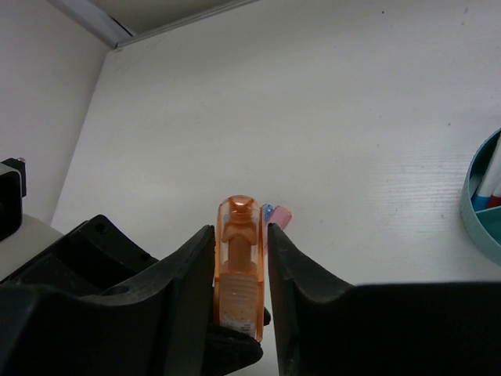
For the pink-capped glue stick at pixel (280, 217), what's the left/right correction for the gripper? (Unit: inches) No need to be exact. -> 2 in right
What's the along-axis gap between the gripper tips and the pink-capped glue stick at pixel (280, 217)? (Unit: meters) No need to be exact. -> around 0.17 m
